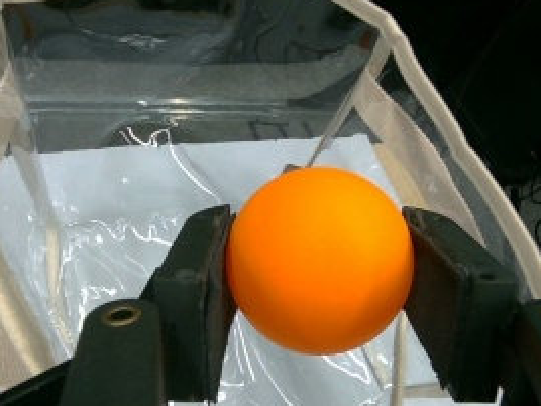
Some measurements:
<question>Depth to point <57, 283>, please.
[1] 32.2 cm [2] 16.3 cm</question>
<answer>1</answer>
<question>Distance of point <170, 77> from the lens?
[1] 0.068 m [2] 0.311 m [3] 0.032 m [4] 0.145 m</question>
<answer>2</answer>
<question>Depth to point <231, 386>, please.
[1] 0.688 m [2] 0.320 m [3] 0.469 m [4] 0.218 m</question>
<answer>2</answer>
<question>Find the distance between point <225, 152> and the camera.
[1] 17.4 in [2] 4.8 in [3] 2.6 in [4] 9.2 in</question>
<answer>1</answer>
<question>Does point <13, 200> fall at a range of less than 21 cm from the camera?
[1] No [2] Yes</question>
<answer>1</answer>
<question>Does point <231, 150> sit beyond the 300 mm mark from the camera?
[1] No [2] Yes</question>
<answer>2</answer>
